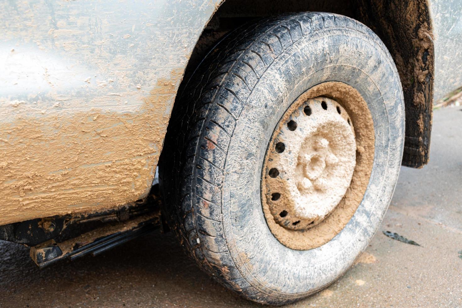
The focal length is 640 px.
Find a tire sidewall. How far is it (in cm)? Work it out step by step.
Position in the image: (255, 139)
Edges: (268, 294), (353, 30)
Apparent span = √((353 − 268)² + (294 − 30)²) = 277 px
Actual span ≈ 71.0 cm
Depth = focal length × actual span / apparent span = 640 × 71.0 / 277 = 164.0 cm
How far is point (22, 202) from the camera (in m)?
1.307
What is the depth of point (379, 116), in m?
1.842
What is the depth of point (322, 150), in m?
1.758
